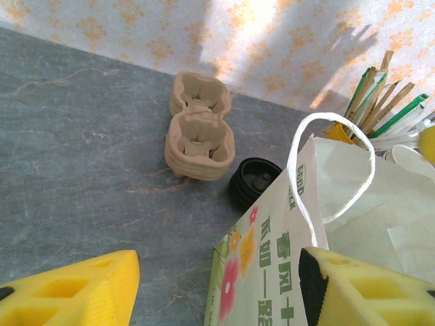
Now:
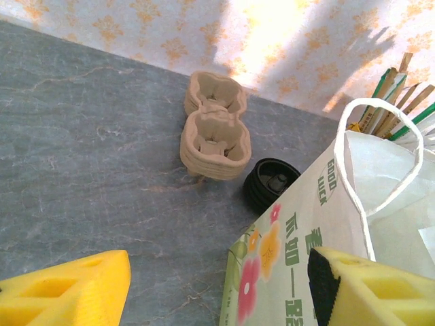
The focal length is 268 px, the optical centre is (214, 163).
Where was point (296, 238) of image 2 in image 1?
[268, 240]
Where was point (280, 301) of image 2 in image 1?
[254, 301]
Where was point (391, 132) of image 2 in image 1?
[374, 128]
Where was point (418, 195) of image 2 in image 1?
[387, 196]
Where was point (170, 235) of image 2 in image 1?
[156, 236]
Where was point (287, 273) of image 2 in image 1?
[261, 274]
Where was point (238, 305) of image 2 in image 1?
[220, 304]
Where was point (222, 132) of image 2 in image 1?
[207, 133]
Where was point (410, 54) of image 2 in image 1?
[391, 52]
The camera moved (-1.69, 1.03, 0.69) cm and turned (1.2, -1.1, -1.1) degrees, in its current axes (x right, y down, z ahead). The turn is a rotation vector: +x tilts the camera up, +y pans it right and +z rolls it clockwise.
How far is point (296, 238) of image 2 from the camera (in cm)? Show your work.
Same point in image 1: (268, 240)
Lens distortion: small
With the camera's turn undone = (268, 240) rotated by (-1.2, 1.1, 1.1) degrees = (272, 248)
Shift in x = 272 − 296 = -24 px
Pixels from centre = 272 − 214 = 58 px
Depth = (focal length × move right − pixels from centre × move ahead) / shift = (268 × (-1.69) − 58 × 0.69) / (-24) = (-452.92 − 40.02) / (-24) = -492.94 / (-24) = 20.5 cm
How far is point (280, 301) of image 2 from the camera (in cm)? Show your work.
Same point in image 1: (254, 301)
Lens distortion: small
With the camera's turn undone = (254, 301) rotated by (-1.2, 1.1, 1.1) degrees = (257, 309)
Shift in x = 257 − 280 = -23 px
Pixels from centre = 257 − 214 = 43 px
Depth = (focal length × move right − pixels from centre × move ahead) / shift = (268 × (-1.69) − 43 × 0.69) / (-23) = (-452.92 − 29.67) / (-23) = -482.59 / (-23) = 21.0 cm
